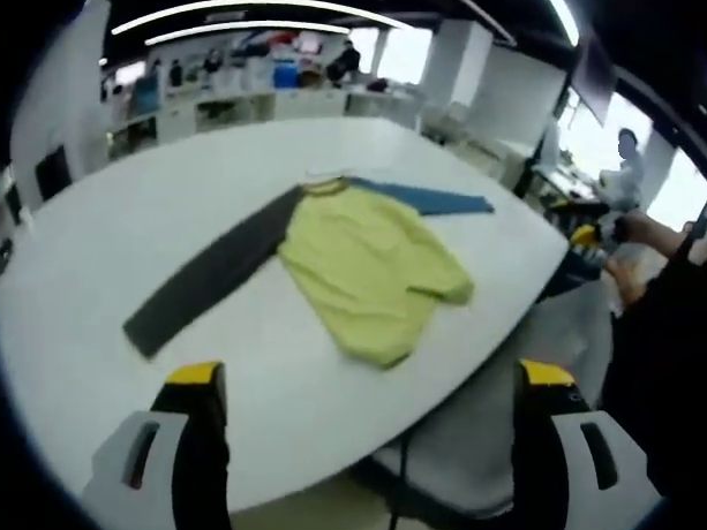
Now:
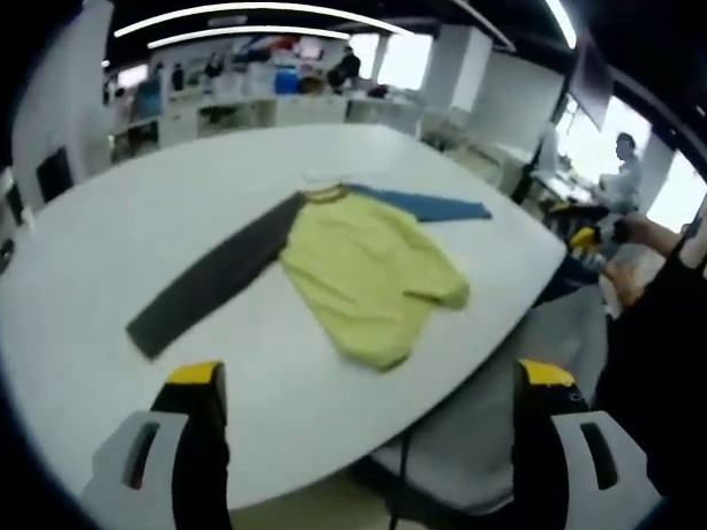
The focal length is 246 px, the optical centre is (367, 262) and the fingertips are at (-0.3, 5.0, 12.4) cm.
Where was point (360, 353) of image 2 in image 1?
[363, 352]
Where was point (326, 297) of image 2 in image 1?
[327, 295]
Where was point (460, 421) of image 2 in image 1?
[463, 420]
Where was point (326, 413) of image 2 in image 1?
[327, 413]
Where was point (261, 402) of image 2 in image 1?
[261, 403]
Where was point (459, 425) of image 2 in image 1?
[462, 425]
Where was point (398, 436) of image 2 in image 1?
[398, 437]
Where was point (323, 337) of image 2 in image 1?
[324, 335]
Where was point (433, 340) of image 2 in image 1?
[436, 337]
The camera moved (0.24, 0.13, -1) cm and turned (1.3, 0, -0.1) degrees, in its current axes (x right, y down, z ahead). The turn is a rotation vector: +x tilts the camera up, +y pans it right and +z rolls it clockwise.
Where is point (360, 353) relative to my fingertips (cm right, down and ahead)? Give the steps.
In image 1: (363, 352)
Lens distortion: small
Corrected for the turn = (363, 352) rotated by (-1.3, 0, 0.1) degrees = (363, 358)
Shift in y = 358 - 353 = 5 px, too small to triangulate
Depth ~ 30.8 cm
Right of the camera ~ -0.9 cm
Down from the camera ~ 12.0 cm
Offset = (right, down, depth) - fingertips = (-0.9, 12.0, 30.8) - (-0.3, 5.0, 12.4) = (-0.6, 7.0, 18.4) cm
Between the fingers? no
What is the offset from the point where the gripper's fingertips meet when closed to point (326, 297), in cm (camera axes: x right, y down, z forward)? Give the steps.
In image 1: (327, 295)
Lens distortion: small
Corrected for the turn = (327, 295) rotated by (-1.3, 0, 0.1) degrees = (327, 301)
Shift in y = 301 - 297 = 4 px, too small to triangulate
Depth ~ 36.2 cm
Right of the camera = (x - centre x) * depth / focal length = (326 - 367) * 36.2 / 246 = -6.0 cm
Down from the camera = (y - centre y) * depth / focal length = (297 - 262) * 36.2 / 246 = 5.2 cm
Offset = (right, down, depth) - fingertips = (-6.0, 5.2, 36.2) - (-0.3, 5.0, 12.4) = (-5.7, 0.2, 23.8) cm
Between the fingers? no
